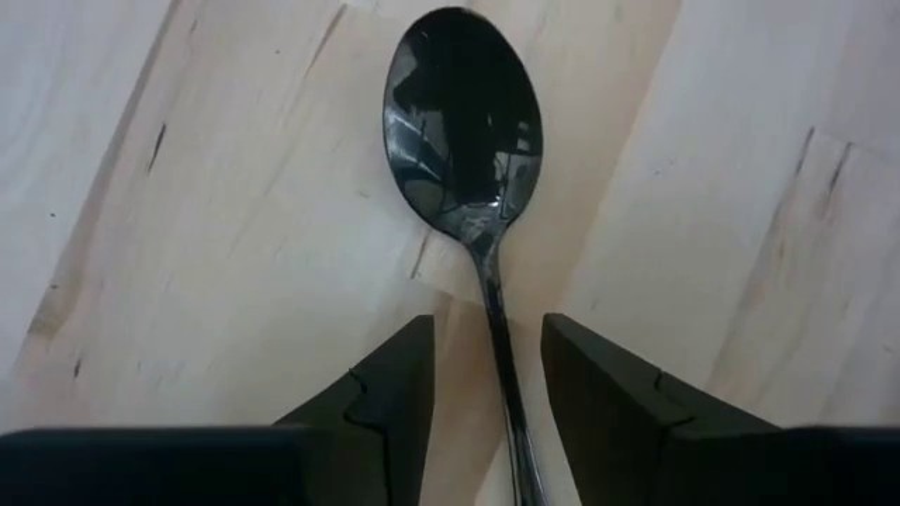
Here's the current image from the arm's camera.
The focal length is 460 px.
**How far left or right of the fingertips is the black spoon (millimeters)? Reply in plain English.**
Something like 7 mm to the left.

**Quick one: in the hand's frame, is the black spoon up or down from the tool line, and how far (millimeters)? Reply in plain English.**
I'd say 45 mm up.

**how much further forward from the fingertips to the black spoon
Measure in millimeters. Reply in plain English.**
15 mm from the fingertips.

